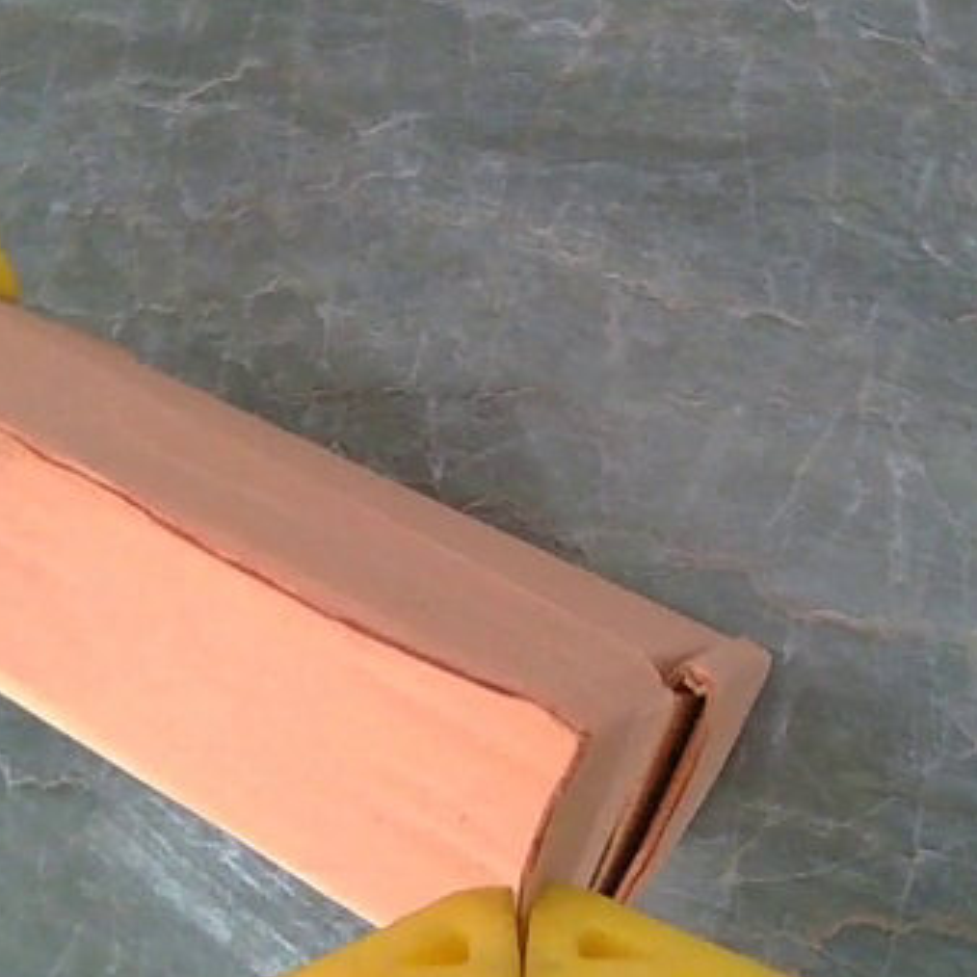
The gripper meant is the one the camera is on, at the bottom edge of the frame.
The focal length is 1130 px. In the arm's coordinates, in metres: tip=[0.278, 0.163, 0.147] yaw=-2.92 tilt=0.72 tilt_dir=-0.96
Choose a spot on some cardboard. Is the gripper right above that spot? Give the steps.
Cardboard: pixel (414, 706)
Spot straight below the gripper: (740, 830)
Offset right in the image ≈ -0.010 m
Offset up in the image ≈ 0.019 m
Image right, in the arm's axes = (cos(yaw), sin(yaw)) = (cos(-2.92), sin(-2.92)) = (-0.976, -0.220)
Image up, in the arm's axes = (-sin(yaw), cos(yaw)) = (0.220, -0.976)
Move = offset right × image right + offset up × image up = -0.010 × (-0.976, -0.220) + 0.019 × (0.220, -0.976) = (0.014, -0.016) m
Goal = tip + move = (0.278, 0.163) + (0.014, -0.016) = (0.292, 0.147) m
Distance to move = √(0.014² + (-0.016)²) = 0.021 m
Lined up (within 0.02 m)? 0.021 ≥ 0.02, so no
